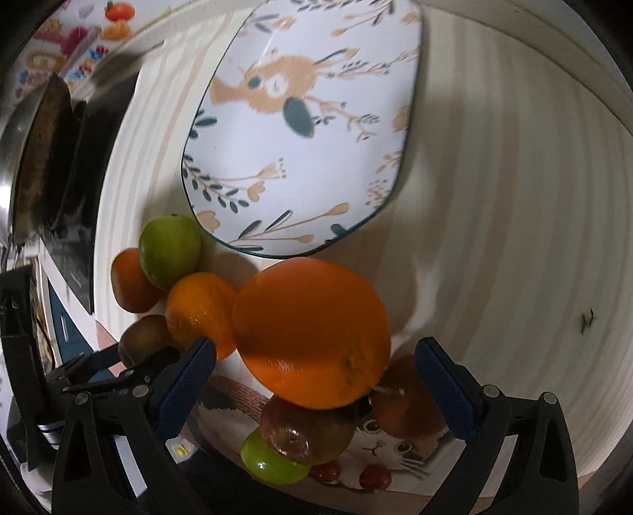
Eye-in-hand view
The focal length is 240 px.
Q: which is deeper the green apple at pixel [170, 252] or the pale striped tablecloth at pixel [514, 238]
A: The green apple is further away.
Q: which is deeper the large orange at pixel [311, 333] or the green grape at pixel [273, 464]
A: The green grape is further away.
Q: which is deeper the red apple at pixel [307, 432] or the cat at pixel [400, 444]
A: The cat is further away.
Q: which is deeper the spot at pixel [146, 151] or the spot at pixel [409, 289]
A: The spot at pixel [146, 151] is further away.
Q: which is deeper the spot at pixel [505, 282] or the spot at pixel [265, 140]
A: The spot at pixel [265, 140] is further away.
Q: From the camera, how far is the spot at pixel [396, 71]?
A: Looks like 111 mm.
